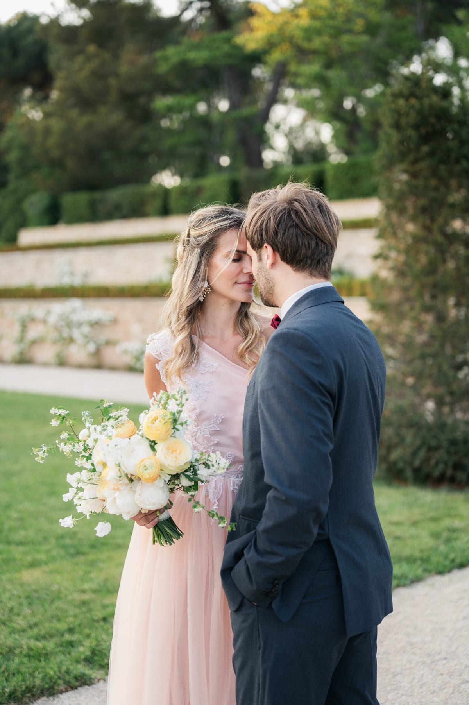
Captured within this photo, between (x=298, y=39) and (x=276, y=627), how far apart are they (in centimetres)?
1920

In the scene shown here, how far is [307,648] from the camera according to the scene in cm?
167

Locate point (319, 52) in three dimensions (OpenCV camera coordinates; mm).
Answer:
(2549, -8995, 19281)

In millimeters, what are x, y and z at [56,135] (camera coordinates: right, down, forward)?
(-7043, -8589, 25438)

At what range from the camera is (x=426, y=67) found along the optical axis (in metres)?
6.22

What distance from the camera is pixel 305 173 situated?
18500 millimetres

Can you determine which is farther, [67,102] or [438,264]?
[67,102]

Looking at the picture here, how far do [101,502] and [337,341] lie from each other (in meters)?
1.00

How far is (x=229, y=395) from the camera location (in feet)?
8.39

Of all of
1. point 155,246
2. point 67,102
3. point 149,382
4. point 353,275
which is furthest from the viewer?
point 67,102

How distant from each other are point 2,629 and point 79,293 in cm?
1368

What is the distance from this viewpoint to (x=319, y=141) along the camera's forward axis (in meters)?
29.5

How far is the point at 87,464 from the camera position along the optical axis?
2037 mm

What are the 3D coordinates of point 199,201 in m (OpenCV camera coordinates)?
(-1.16, -4.98, 21.14)

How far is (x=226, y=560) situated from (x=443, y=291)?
16.7 feet

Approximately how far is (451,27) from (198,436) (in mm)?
17827

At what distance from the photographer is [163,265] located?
18.4m

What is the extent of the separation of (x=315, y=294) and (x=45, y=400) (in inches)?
403

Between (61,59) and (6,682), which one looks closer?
(6,682)

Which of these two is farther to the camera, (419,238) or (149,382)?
(419,238)

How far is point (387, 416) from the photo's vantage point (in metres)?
6.39

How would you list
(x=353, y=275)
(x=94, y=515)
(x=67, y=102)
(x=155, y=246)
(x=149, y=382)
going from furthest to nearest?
1. (x=67, y=102)
2. (x=155, y=246)
3. (x=353, y=275)
4. (x=94, y=515)
5. (x=149, y=382)

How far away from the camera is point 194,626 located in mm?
2330
